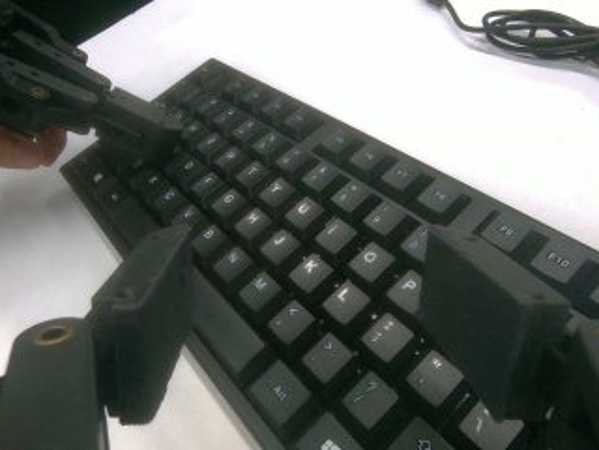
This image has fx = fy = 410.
From where the picture was taken, the surface at (0,239) is about 23.8 centimetres away.
The distance from the camera to the surface at (540,374) comes out to 7.2 centimetres.
Relative to the camera, the surface at (124,214) sits at a depth of 20.6 centimetres.
As the crow flies, the surface at (540,374) to the surface at (0,239) is 28.1 centimetres.
The surface at (558,432) lies at roughly 6.8 centimetres from the camera.
